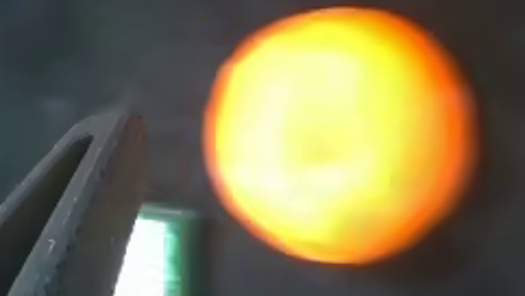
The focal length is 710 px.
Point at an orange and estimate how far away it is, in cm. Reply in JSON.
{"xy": [338, 114], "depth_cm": 18.5}
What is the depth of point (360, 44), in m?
0.186
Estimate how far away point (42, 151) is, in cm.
25.9
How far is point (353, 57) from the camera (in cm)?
18.5
